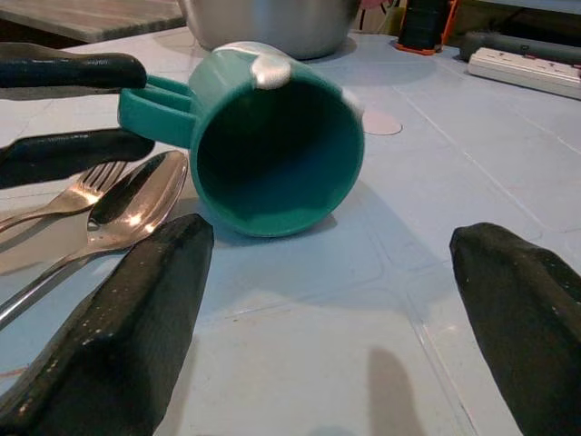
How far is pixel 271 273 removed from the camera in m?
0.176

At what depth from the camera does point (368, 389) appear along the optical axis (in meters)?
0.135

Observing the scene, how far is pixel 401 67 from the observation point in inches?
18.53

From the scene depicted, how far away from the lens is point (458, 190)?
0.813 feet

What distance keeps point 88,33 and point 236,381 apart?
570 mm

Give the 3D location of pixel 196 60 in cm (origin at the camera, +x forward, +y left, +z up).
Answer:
(43.6, 10.9, 18.1)

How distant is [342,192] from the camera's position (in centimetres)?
19.1

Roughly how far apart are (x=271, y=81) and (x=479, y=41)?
0.467 m

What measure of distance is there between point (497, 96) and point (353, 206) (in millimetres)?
291

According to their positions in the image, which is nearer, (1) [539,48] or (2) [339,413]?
(2) [339,413]

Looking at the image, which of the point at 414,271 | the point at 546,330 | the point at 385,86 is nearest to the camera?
the point at 546,330

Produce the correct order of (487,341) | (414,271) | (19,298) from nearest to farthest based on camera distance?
(487,341) < (19,298) < (414,271)

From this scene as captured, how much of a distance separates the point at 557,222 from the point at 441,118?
0.497ft

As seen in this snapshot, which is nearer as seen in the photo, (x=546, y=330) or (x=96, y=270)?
(x=546, y=330)

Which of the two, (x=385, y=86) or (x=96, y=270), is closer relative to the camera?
(x=96, y=270)

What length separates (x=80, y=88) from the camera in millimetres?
148

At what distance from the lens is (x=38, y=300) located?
15.4 cm

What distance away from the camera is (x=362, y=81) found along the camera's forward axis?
1.355ft

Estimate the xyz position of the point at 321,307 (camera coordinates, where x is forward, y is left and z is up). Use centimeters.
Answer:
(16.3, -1.5, -4.1)

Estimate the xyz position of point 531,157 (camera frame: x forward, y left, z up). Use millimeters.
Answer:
(294, -195, 45)

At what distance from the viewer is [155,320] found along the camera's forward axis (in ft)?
0.215

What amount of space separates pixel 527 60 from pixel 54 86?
50.2 cm

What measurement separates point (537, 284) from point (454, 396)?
8.7 cm
